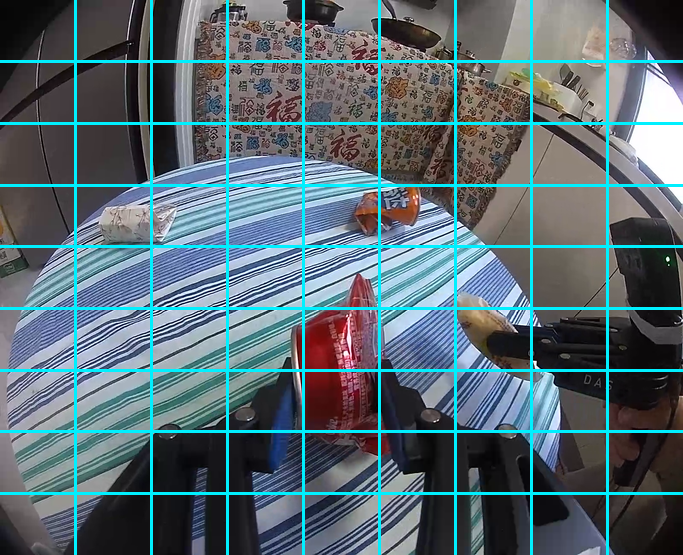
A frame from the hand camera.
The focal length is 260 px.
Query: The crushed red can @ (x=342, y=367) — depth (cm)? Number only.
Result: 9.9
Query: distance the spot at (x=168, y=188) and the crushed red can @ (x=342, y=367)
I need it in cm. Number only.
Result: 38.2
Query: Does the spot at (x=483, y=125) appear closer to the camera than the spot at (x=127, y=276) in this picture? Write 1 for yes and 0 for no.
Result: 0
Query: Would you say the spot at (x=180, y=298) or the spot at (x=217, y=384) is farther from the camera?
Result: spot at (x=180, y=298)
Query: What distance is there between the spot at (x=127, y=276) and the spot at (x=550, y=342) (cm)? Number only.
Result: 35.6
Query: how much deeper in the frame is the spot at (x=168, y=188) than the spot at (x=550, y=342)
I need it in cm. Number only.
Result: 19.2
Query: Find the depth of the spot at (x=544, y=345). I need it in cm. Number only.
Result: 12.4
